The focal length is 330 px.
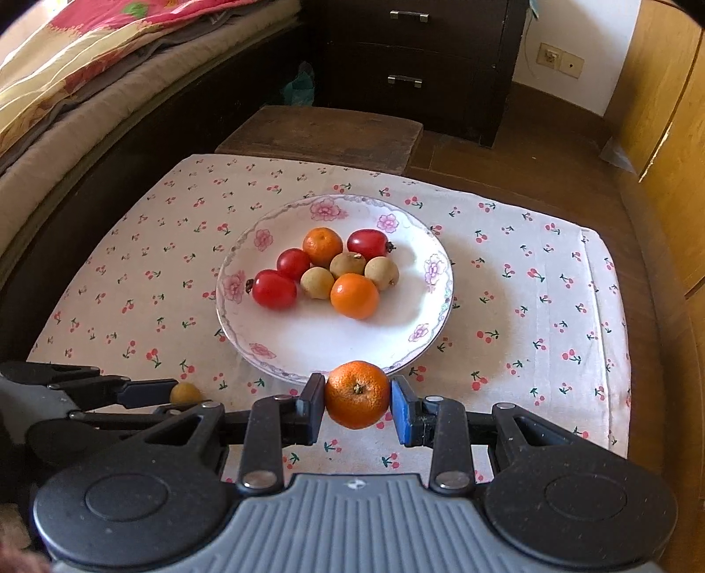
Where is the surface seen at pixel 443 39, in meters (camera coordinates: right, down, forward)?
(0.214, -0.654, 0.583)

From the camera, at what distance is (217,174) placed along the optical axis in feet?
1.229

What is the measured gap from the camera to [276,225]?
287 millimetres

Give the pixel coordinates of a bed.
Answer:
(66,88)

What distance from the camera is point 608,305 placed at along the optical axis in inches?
10.11

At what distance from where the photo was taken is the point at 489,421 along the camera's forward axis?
86mm

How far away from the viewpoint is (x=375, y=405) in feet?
0.433

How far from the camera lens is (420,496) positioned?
0.171ft

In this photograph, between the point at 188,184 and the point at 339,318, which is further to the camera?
the point at 188,184

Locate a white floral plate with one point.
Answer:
(309,344)

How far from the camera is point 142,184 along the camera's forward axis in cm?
39.2

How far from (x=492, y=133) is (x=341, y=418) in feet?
3.012

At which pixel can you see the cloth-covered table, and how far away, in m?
[551,309], 0.260 m

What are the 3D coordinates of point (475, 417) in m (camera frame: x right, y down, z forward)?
(0.035, 0.033, 0.089)

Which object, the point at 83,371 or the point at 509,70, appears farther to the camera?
the point at 509,70

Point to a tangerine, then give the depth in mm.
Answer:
(357, 393), 133 mm

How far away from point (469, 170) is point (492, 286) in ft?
2.011

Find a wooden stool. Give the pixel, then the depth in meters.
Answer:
(322, 132), 0.416 meters

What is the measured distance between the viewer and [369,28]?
60.5 cm

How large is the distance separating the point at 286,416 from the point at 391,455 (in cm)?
13.5

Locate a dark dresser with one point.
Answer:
[423,53]

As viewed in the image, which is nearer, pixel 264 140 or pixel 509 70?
pixel 264 140

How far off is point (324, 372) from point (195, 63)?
21.37 inches
